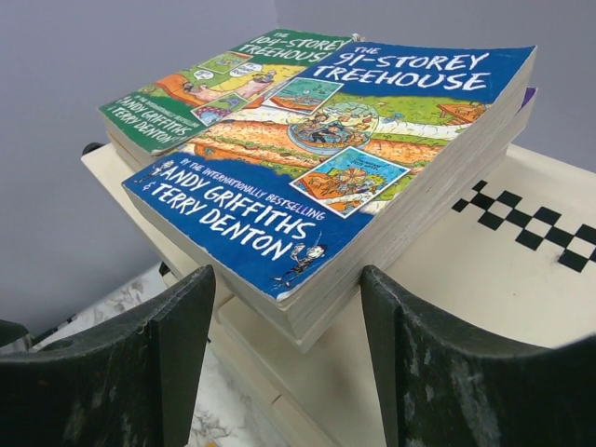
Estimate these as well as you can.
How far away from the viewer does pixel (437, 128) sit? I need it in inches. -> Approx. 6.8 in.
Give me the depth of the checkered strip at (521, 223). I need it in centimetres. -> Approx. 22.9 cm.
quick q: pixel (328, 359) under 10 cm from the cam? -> No.
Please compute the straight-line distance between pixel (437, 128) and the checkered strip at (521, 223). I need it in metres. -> Approx. 0.104 m.
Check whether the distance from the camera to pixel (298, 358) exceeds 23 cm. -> No.
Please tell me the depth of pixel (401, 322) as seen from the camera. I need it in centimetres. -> Approx. 9.1 cm.
